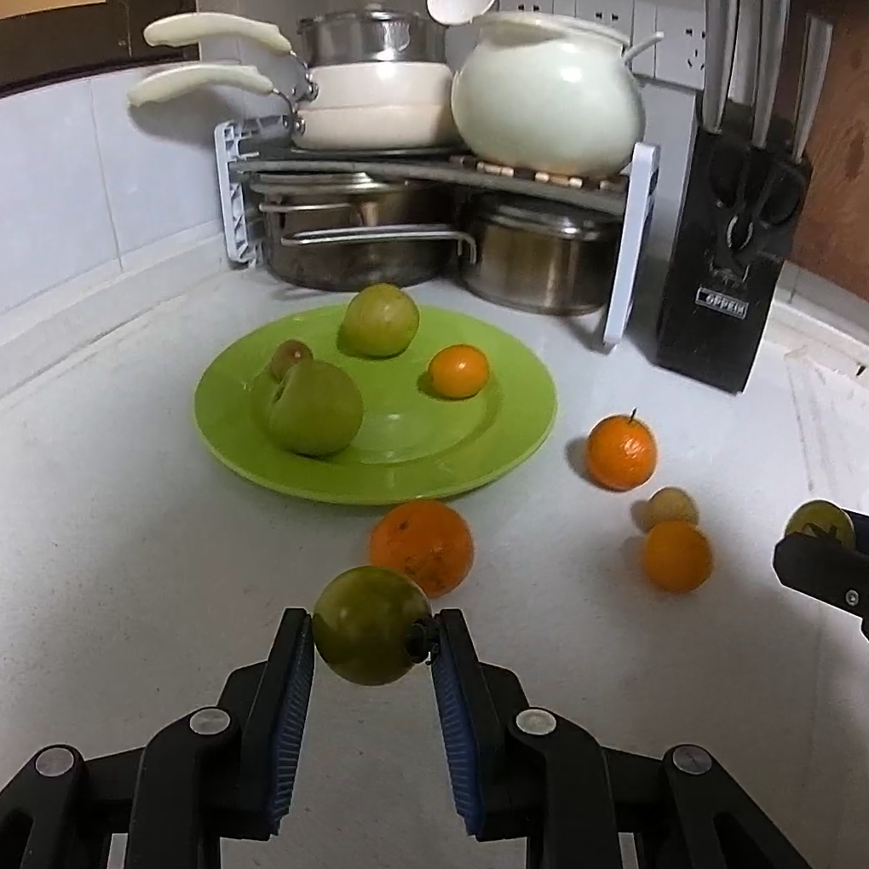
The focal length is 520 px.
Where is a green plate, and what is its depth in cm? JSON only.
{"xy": [417, 445], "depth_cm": 28.8}
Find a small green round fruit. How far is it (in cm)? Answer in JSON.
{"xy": [365, 613], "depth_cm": 11.2}
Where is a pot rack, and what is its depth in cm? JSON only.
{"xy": [242, 140], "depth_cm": 43.2}
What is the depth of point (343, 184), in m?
0.382
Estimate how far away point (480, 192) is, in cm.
41.3
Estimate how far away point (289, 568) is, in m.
0.233
